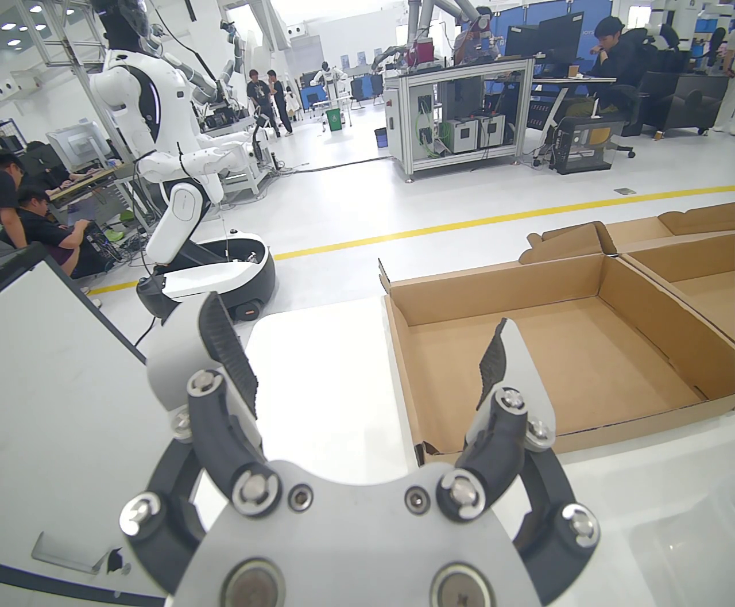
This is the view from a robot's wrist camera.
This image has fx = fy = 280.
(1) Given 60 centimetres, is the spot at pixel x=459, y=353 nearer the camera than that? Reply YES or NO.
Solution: YES
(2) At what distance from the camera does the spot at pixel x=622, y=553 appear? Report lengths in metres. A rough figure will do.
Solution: 0.19 metres
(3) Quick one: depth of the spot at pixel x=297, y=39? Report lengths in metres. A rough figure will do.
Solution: 4.68 metres
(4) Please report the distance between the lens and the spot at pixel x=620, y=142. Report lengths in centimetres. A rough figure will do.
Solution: 279 centimetres
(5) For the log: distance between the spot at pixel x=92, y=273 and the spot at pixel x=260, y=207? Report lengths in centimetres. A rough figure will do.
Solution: 176 centimetres
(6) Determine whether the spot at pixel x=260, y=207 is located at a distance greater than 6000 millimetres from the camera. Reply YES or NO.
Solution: NO
